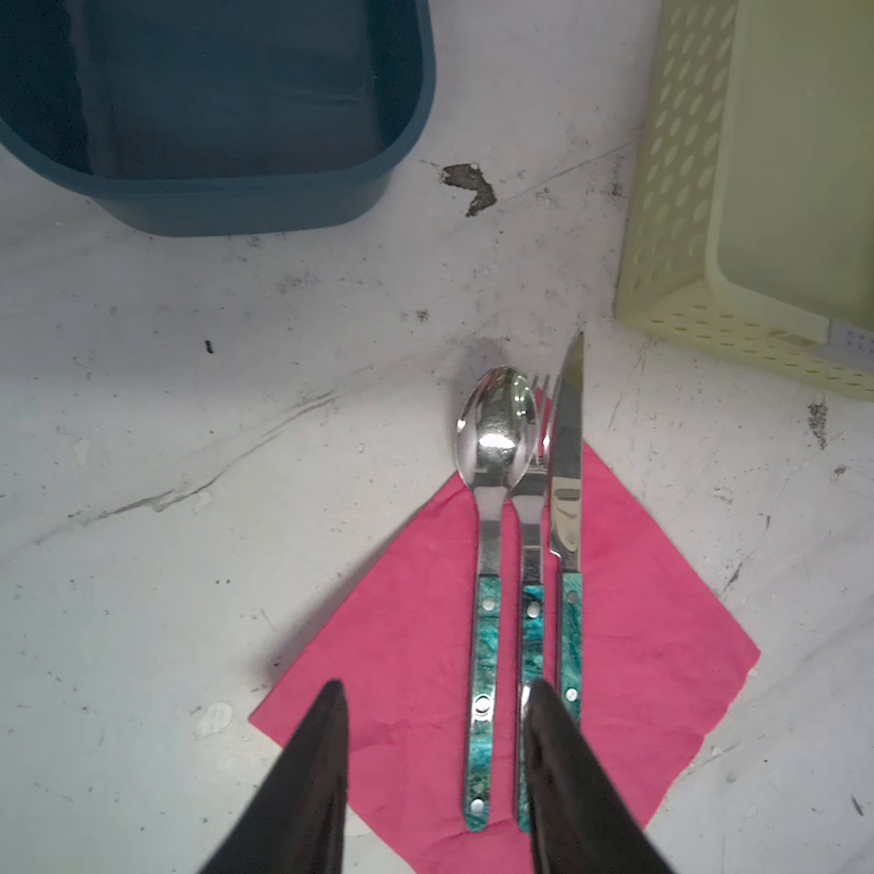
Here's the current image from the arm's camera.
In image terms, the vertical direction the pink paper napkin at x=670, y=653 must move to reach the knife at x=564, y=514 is up.
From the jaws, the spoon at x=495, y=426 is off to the right as seen in the photo.
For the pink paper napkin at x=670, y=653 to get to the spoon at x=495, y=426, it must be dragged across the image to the left.
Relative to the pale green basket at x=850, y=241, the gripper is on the left.
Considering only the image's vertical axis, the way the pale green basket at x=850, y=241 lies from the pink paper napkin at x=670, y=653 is up.
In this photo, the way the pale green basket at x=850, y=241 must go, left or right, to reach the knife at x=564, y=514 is left.
